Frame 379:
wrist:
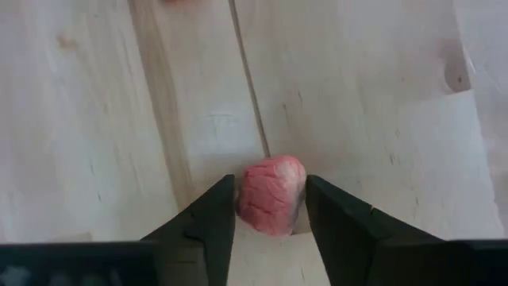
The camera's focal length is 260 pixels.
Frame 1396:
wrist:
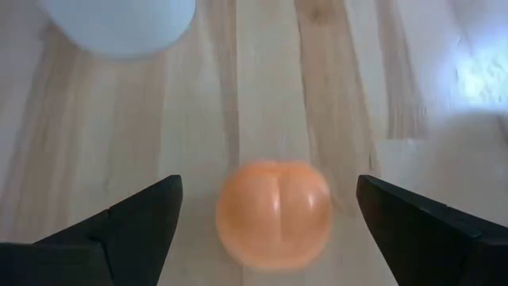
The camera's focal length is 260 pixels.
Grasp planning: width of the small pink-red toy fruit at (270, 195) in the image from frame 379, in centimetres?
Approx. 2.5 cm

